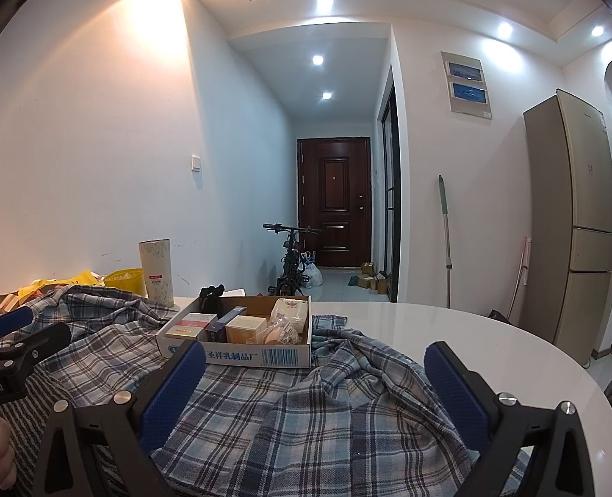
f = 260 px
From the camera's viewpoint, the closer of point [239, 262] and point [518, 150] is point [518, 150].
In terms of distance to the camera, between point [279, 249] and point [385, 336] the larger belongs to point [279, 249].
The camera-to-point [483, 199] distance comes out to 4.4ft.
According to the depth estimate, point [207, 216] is 5.2ft from the camera.
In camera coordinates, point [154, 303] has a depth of 1.6ft.
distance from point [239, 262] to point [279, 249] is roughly 4.1ft
